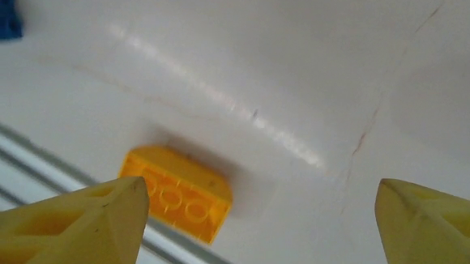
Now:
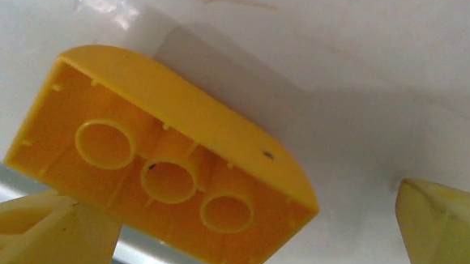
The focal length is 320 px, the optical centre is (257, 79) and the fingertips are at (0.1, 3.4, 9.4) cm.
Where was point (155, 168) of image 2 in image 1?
[164, 193]
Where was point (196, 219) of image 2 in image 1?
[184, 215]
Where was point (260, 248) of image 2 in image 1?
[213, 227]
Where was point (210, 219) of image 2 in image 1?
[190, 215]
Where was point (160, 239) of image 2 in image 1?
[172, 224]
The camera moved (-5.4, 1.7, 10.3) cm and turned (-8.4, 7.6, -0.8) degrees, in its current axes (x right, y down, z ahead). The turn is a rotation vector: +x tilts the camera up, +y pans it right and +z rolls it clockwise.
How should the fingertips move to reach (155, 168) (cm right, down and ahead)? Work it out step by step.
Match in image 1: (164, 193)
Lens distortion: small, but there's too little parallax to triangulate reliably
Depth by eye: about 7.5 cm
Right of the camera = (x - centre x) * depth / focal length = (155 - 257) * 7.5 / 320 = -2.4 cm
Down from the camera = (y - centre y) * depth / focal length = (168 - 79) * 7.5 / 320 = 2.1 cm
Offset = (right, down, depth) - fingertips = (-2.4, 2.1, 7.5) - (0.1, 3.4, 9.4) = (-2.5, -1.3, -1.9) cm
Would the fingertips close on that exact spot? no
